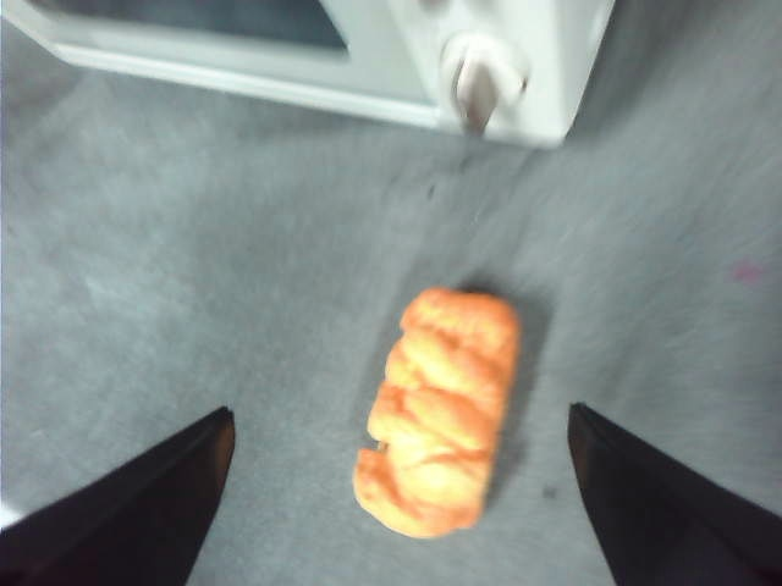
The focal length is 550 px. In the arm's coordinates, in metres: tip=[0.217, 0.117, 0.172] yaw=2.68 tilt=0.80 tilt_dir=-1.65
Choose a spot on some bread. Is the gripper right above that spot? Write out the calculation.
Bread: pixel (438, 409)
Where the gripper would land: (514, 463)
Offset right in the picture ≈ -0.023 m
Offset up in the picture ≈ 0.020 m
Picture right, in the arm's axes = (cos(yaw), sin(yaw)) = (cos(2.68), sin(2.68)) = (-0.895, 0.445)
Picture up, in the arm's axes = (-sin(yaw), cos(yaw)) = (-0.445, -0.895)
Move = offset right × picture right + offset up × picture up = -0.023 × (-0.895, 0.445) + 0.020 × (-0.445, -0.895) = (0.012, -0.028) m
New position = tip + move = (0.217, 0.117) + (0.012, -0.028) = (0.229, 0.089) m
Length of the move = √(0.012² + (-0.028)²) = 0.030 m
Lined up (within 0.02 m)? 0.030 ≥ 0.02, so no
